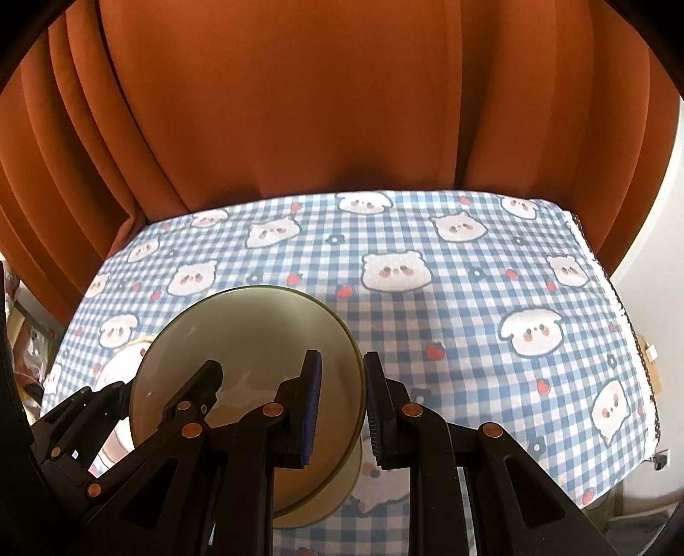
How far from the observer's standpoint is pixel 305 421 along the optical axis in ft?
0.24

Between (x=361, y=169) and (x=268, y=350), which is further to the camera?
(x=361, y=169)

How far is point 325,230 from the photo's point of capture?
444mm

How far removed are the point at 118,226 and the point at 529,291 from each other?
2.923 ft

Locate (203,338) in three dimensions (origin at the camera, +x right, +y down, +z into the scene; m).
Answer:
(-0.077, 0.026, 0.134)

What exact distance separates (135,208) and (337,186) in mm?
493

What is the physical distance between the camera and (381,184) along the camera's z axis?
0.49 meters

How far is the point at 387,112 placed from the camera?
1.184ft

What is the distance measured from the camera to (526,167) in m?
0.41

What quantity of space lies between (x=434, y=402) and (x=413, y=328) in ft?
0.31

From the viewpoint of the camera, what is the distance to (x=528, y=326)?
0.29m

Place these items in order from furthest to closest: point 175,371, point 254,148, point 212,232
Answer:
1. point 212,232
2. point 254,148
3. point 175,371

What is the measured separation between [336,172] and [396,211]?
139 millimetres

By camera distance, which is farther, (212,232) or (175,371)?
(212,232)

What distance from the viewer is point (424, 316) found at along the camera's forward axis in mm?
321

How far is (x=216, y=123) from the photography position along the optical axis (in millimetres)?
369

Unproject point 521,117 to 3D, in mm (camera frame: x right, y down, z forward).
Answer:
(341, -330, 323)

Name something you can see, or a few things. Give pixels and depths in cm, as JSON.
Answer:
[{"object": "blue-and-white checked cloth", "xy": [470, 308], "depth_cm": 32.0}, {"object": "bowl", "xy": [124, 359], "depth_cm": 25.6}]
